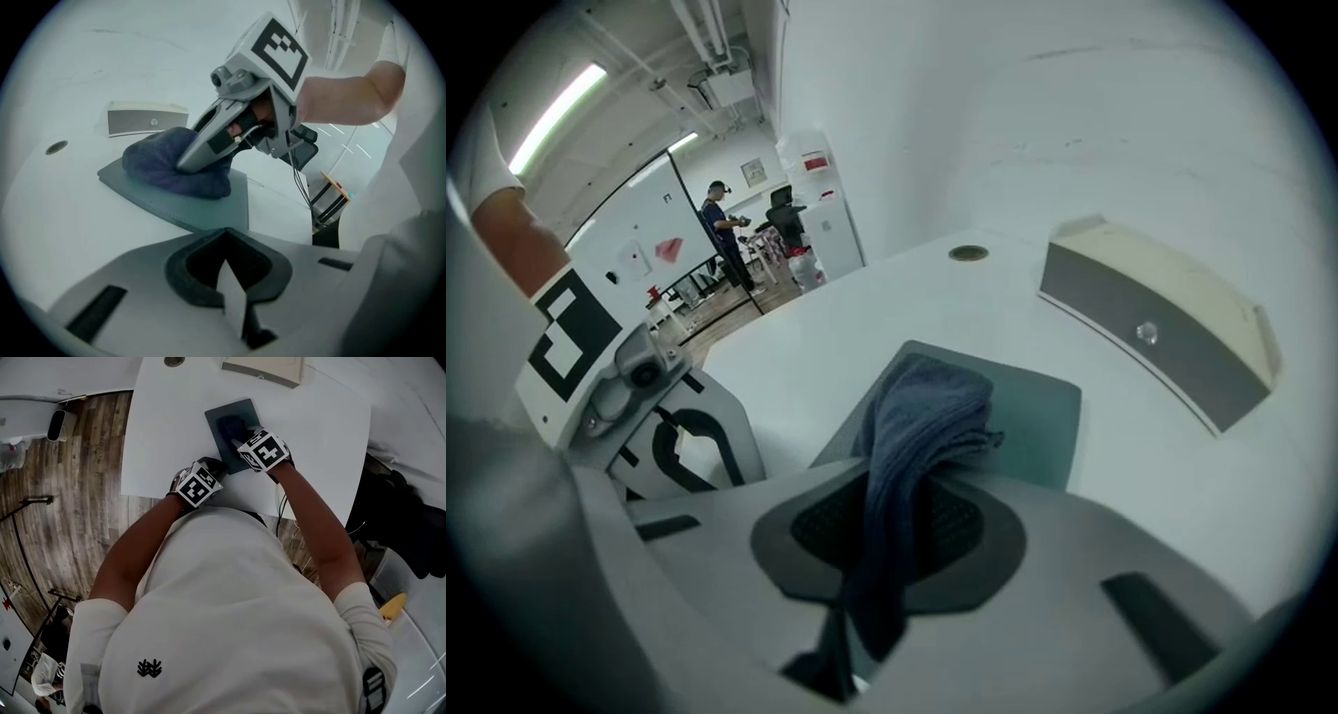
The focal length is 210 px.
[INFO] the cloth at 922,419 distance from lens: 3.5 inches.
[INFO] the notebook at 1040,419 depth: 4.5 inches.
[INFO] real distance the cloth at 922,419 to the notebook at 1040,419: 3.4 inches.
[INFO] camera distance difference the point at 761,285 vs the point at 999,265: 95.1 inches.
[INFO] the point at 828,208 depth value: 41.7 inches.
